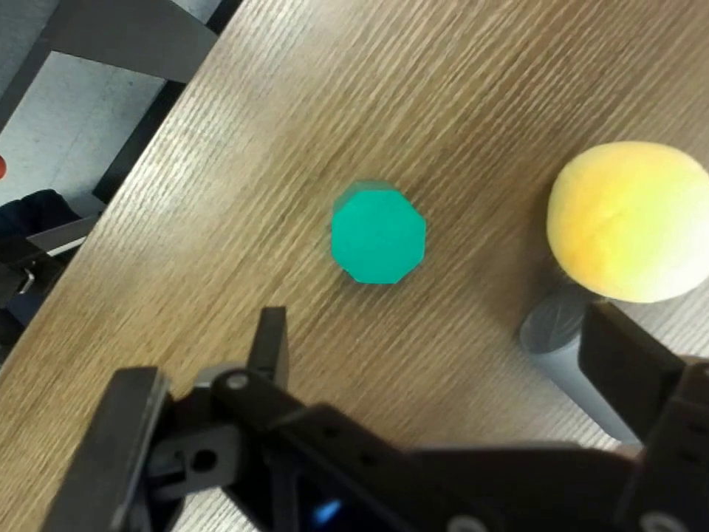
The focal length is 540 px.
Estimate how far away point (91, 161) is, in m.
0.911
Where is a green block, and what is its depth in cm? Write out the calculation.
Location: (377, 246)
Opposite edges: (331, 232), (425, 232)
Size in pixels = 425 − 331 = 94 px
Real size ≈ 3.7 cm
Distance from the camera = focal length × real size ÷ size in pixels = 540 × 3.7 ÷ 94 = 21.3 cm
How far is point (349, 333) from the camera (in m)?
0.269
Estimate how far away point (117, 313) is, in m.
0.267
